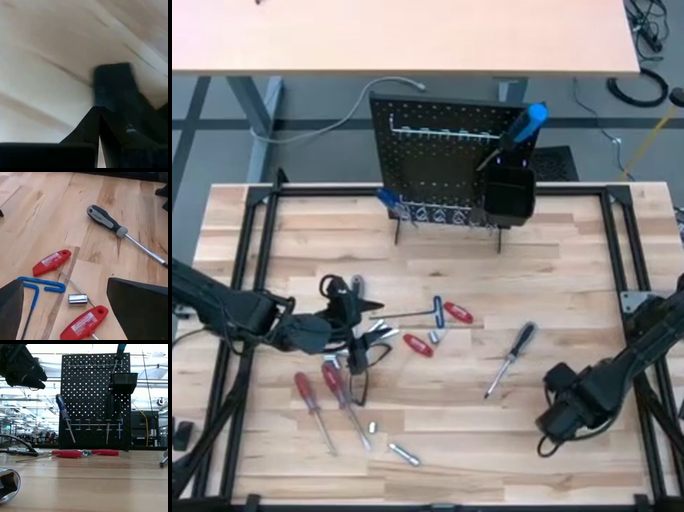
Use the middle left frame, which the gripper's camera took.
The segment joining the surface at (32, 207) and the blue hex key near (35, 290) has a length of 0.239 m.
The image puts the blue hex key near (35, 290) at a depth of 0.293 m.
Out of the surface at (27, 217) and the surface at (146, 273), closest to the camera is the surface at (146, 273).
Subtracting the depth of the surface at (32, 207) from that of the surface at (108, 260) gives -0.098 m.
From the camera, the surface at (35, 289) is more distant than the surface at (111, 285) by 0.185 m.
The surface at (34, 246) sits 0.360 m from the camera.
